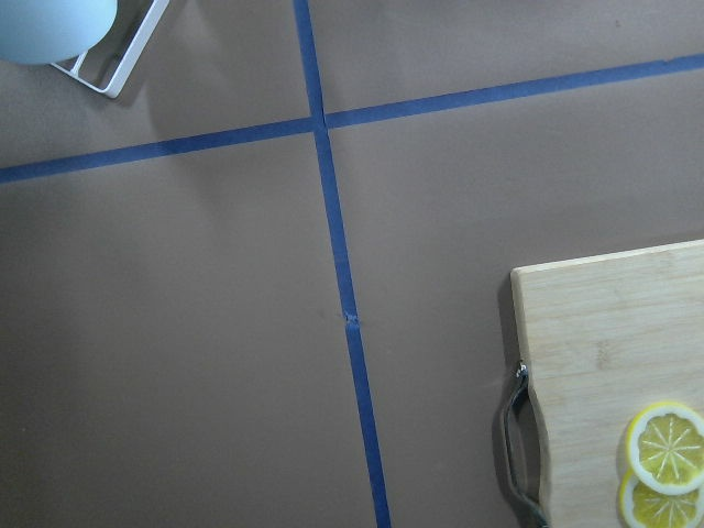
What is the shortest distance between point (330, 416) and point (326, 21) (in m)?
0.263

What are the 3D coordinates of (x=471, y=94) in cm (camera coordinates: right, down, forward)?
(7.8, -11.4, 33.8)

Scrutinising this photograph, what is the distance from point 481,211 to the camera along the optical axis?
342 mm

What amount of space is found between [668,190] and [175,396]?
0.359 meters

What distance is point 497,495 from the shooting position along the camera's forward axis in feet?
1.151

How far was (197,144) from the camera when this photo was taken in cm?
33.9

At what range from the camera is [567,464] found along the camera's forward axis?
13.10 inches

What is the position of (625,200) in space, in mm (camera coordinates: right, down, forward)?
(182, -44, 342)

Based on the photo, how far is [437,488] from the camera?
35.1 cm

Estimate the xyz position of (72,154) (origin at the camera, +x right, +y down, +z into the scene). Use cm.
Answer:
(-18.6, -7.5, 33.9)

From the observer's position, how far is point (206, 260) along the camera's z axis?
34.3 centimetres

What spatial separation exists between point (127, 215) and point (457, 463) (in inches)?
10.98

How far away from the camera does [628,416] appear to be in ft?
1.085

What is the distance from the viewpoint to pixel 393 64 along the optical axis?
33.7cm

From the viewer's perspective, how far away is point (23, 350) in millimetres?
345

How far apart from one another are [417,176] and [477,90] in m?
0.069

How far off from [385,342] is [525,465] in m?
0.127

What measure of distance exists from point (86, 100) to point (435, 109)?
230 millimetres
